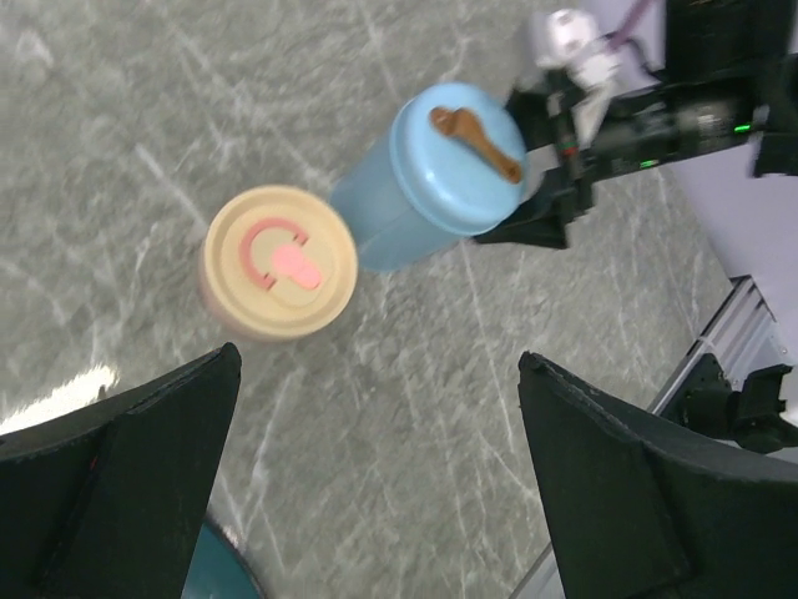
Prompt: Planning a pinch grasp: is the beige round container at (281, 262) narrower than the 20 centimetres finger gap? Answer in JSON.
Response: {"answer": true}

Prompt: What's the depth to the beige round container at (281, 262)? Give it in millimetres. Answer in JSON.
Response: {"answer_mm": 363}

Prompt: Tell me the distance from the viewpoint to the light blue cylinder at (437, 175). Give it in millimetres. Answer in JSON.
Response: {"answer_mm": 321}

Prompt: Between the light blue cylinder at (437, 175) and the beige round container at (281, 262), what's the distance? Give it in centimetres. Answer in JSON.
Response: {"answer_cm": 13.2}

